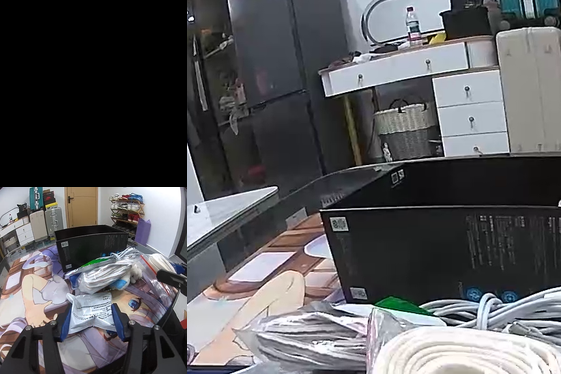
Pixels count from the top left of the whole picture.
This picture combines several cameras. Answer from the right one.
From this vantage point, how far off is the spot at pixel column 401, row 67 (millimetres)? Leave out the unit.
2127

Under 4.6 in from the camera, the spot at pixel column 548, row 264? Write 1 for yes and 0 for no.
0

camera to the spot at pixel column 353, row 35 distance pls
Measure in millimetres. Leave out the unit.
2632

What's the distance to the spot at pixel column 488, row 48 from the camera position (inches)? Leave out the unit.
76.2

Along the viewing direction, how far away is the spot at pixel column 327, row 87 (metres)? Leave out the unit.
2.391

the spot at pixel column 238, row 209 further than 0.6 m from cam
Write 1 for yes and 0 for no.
1

